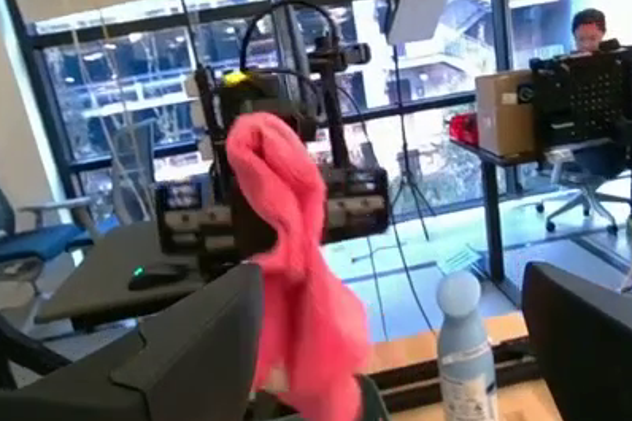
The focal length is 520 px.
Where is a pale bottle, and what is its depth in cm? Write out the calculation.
Location: (467, 372)
Edges: (440, 379), (494, 374)
Size in the image = sqrt((494 - 440)^2 + (379 - 374)^2) = 54 px
True size: about 5.7 cm
Depth = focal length * true size / size in the image = 520 * 5.7 / 54 = 54.9 cm
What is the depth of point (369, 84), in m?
3.603
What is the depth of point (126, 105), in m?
3.448
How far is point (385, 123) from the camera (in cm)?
365.4
